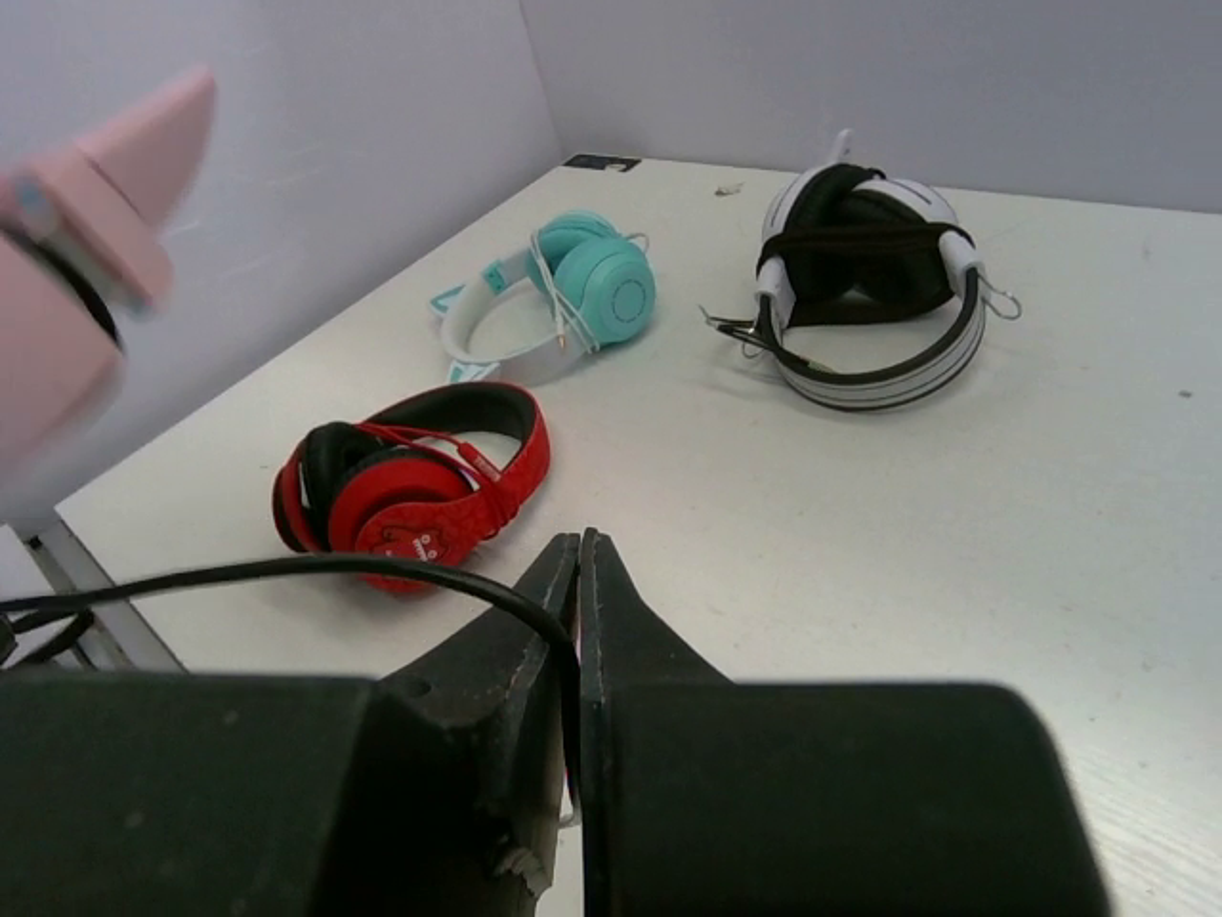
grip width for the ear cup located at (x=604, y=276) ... 6.7 centimetres
